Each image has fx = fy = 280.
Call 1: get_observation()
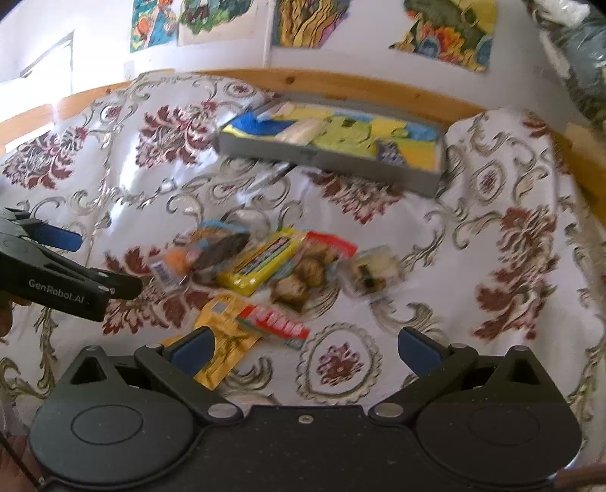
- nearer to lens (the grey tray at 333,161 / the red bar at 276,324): the red bar
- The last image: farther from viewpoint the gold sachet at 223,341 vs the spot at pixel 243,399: the gold sachet at 223,341
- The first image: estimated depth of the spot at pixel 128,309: 0.21 m
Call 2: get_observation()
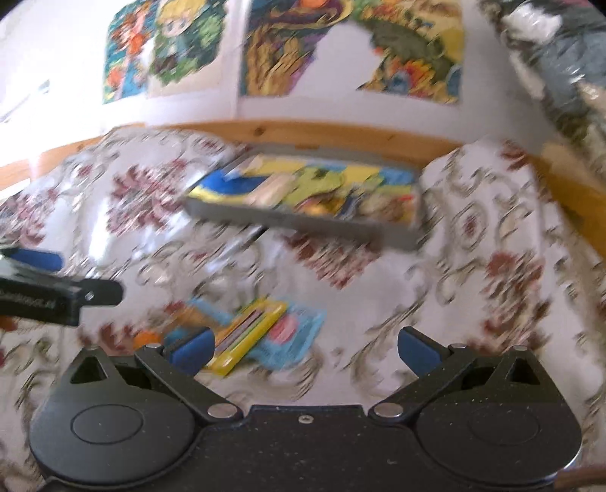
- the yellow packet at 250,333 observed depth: 0.26 m
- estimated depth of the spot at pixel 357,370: 0.24 m
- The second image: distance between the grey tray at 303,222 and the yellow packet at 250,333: 0.16 m
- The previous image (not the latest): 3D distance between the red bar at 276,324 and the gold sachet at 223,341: 0.05 m
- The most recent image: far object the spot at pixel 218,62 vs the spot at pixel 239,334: the spot at pixel 218,62
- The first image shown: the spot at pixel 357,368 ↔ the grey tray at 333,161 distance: 0.27 m
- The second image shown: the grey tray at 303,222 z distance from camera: 0.36 m
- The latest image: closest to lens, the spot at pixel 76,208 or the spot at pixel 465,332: the spot at pixel 465,332
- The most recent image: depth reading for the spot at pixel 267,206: 0.37 m
